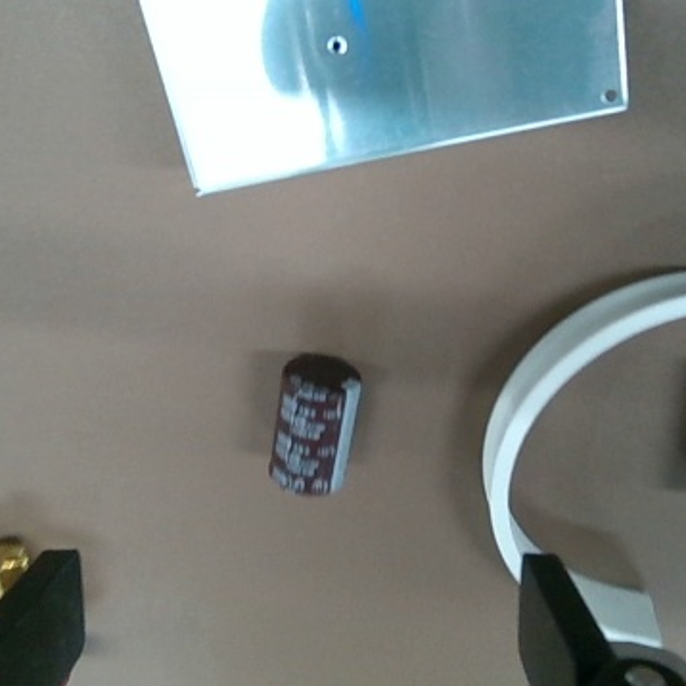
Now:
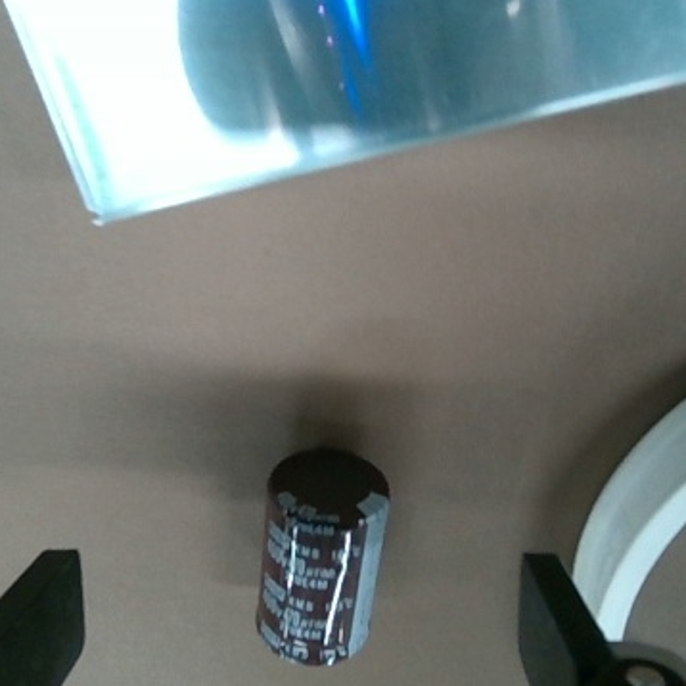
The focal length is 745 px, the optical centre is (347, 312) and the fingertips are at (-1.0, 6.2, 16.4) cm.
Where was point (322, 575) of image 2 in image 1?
[317, 429]
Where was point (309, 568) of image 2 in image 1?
[308, 424]
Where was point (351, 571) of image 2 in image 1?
[335, 429]
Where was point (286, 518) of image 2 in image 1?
[295, 390]
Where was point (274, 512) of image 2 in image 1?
[287, 387]
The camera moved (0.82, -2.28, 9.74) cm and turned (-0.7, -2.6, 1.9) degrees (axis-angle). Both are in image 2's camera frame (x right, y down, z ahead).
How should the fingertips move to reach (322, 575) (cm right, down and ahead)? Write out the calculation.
Same point in image 1: (317, 429)
Lens distortion: small
Corrected for the turn = (317, 429) rotated by (0.7, 2.6, -1.9) degrees = (355, 420)
Shift in y = 420 - 575 = -155 px
Pixels from centre = 420 - 312 = 108 px
Depth = (focal length * move down - pixels from centre * move ahead) / shift = (745 * (-2.28) - 108 * 9.74) / (-155) = (-1698.6 - 1051.92) / (-155) = -2750.52 / (-155) = 17.7 cm
Right of the camera = (x - centre x) * depth / focal length = (322 - 347) * 17.7 / 745 = -0.6 cm
Down from the camera = (y - centre y) * depth / focal length = (575 - 312) * 17.7 / 745 = 6.2 cm
From the fingertips = (right, down, depth) - fingertips = (-0.6, 6.2, 17.7) - (-1.0, 6.2, 16.4) = (0.4, 0.0, 1.3) cm
If I closed now, would that point be between the fingertips? maybe
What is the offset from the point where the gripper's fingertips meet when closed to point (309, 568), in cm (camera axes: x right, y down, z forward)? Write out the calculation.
Same point in image 1: (308, 424)
Lens distortion: small
Corrected for the turn = (308, 424) rotated by (0.7, 2.6, -1.9) degrees = (345, 415)
Shift in y = 415 - 568 = -153 px
Pixels from centre = 415 - 312 = 103 px
Depth = (focal length * move down - pixels from centre * move ahead) / shift = (745 * (-2.28) - 103 * 9.74) / (-153) = (-1698.6 - 1003.22) / (-153) = -2701.82 / (-153) = 17.7 cm
Right of the camera = (x - centre x) * depth / focal length = (309 - 347) * 17.7 / 745 = -0.9 cm
Down from the camera = (y - centre y) * depth / focal length = (568 - 312) * 17.7 / 745 = 6.1 cm
From the fingertips = (right, down, depth) - fingertips = (-0.9, 6.1, 17.7) - (-1.0, 6.2, 16.4) = (0.1, -0.1, 1.3) cm
If I closed now, would that point be between the fingertips? maybe
